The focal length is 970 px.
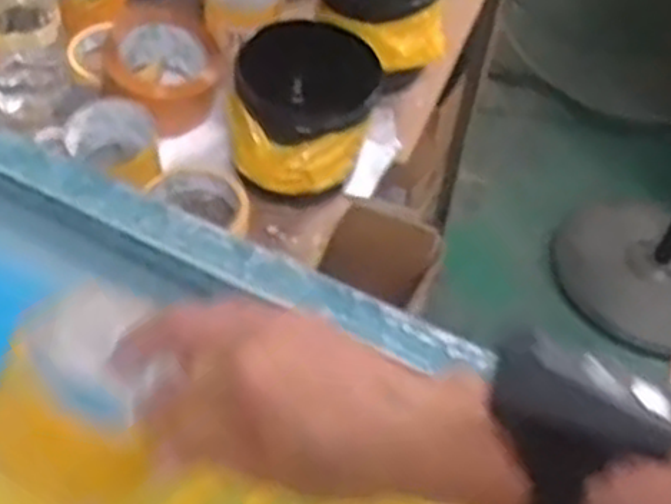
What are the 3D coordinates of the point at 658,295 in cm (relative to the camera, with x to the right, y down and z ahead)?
(67.7, 8.8, 209.7)

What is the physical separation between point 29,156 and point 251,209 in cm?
19.1

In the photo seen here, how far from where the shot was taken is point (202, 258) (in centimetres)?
73.2

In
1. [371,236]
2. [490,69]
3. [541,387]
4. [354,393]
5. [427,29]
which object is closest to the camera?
[541,387]

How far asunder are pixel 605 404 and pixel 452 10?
0.867 m

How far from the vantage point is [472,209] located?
6.589ft

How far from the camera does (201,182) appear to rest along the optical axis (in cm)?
84.8

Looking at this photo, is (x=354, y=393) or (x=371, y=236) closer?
(x=354, y=393)

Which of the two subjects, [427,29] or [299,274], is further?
[427,29]

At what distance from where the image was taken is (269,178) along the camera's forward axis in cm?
78.0

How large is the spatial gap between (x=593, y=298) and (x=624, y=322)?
3.29 inches

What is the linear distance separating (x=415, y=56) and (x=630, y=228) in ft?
4.667

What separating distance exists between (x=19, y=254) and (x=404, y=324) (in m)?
0.310

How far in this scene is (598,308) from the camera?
6.856 ft

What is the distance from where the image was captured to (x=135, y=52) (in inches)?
35.67

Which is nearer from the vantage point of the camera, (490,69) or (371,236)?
(371,236)

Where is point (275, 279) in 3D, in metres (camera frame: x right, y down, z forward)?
(-0.045, 0.020, 0.719)

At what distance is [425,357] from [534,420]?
32.5cm

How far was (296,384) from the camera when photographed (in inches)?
15.75

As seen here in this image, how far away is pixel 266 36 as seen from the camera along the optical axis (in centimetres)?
79.1

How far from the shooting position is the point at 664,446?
357 millimetres

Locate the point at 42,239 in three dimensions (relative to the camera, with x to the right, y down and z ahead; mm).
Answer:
(-235, -10, 762)

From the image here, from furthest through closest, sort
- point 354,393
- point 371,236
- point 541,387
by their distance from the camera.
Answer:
1. point 371,236
2. point 354,393
3. point 541,387
